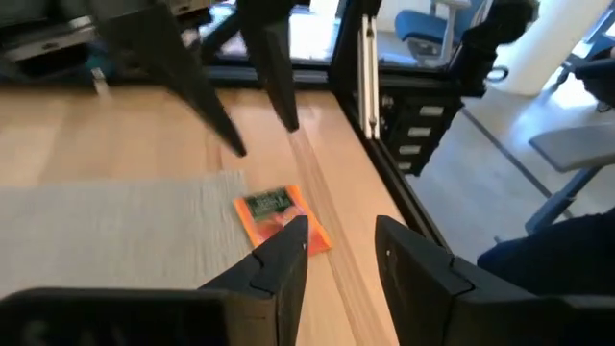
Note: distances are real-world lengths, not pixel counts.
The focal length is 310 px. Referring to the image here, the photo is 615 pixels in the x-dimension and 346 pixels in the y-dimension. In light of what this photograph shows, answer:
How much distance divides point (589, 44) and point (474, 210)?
2.157 m

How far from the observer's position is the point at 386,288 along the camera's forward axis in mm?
93

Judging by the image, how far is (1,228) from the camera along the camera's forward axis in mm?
231

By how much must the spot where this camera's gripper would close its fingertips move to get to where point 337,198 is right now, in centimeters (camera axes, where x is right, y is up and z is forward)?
(1.8, -0.4, 20.7)

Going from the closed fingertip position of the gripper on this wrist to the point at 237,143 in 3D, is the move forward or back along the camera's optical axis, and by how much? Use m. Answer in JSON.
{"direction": "forward", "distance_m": 0.065}

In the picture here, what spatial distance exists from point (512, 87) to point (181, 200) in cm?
276.0

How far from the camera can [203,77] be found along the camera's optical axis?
15.9 centimetres

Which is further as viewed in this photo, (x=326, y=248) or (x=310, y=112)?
(x=310, y=112)

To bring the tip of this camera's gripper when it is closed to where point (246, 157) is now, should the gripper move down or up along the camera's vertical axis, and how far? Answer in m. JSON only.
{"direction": "up", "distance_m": 0.039}

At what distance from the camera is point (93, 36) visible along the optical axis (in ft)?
0.457

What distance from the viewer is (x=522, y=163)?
5.519ft

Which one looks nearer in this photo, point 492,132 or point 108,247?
point 108,247

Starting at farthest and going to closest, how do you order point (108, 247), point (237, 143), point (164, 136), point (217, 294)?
point (164, 136)
point (108, 247)
point (237, 143)
point (217, 294)

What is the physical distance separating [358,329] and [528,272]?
56.1cm

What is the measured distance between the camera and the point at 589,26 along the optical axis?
2107mm

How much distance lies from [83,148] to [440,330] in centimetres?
34.6

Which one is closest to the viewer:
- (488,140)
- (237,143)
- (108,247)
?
(237,143)

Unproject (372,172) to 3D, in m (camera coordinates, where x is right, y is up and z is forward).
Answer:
(0.071, 0.004, 0.355)

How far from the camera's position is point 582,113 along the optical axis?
2.321 m

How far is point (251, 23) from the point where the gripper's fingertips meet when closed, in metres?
0.131

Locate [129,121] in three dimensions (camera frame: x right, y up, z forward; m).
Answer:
(-0.198, 0.059, 0.338)

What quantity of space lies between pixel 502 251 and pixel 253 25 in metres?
0.736

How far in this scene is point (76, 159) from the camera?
289 mm

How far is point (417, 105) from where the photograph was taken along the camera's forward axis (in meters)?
0.497

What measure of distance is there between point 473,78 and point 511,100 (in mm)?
2180

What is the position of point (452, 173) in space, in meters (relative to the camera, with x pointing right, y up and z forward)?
(0.704, 0.012, 1.538)

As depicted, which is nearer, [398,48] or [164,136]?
[164,136]
